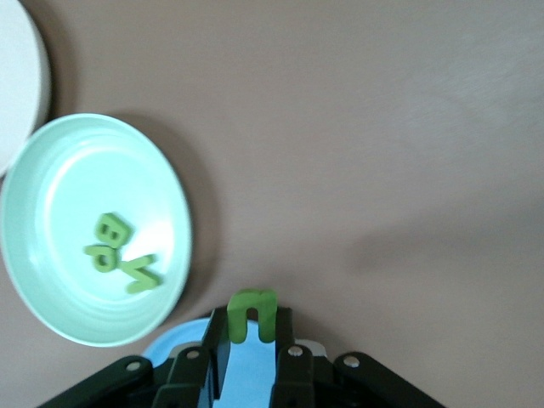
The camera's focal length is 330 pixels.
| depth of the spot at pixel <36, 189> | 30.6cm |
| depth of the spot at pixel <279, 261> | 26.0cm |
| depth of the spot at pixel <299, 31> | 24.4cm |
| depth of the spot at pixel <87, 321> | 29.7cm |
